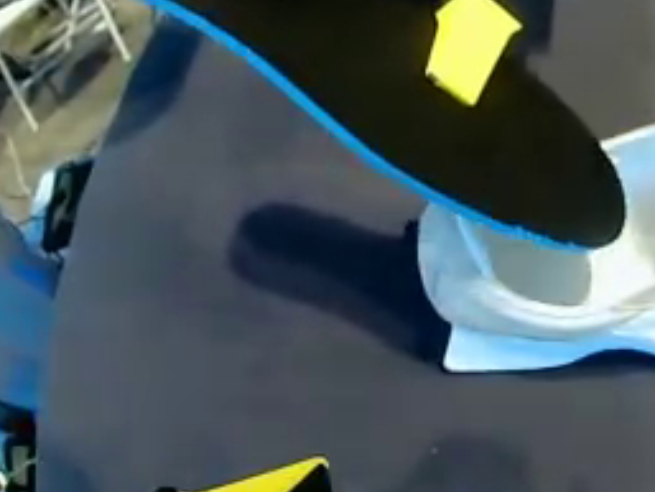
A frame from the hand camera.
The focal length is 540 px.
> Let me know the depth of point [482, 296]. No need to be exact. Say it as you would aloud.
two hundred nineteen millimetres
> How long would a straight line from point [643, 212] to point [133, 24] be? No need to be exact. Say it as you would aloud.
two thousand twenty-nine millimetres
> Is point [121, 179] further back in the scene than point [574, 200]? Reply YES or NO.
YES
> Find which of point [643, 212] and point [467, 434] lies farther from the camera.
point [467, 434]
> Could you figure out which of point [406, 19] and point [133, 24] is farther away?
point [133, 24]
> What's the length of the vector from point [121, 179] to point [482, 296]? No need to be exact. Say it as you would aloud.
three hundred thirty-five millimetres
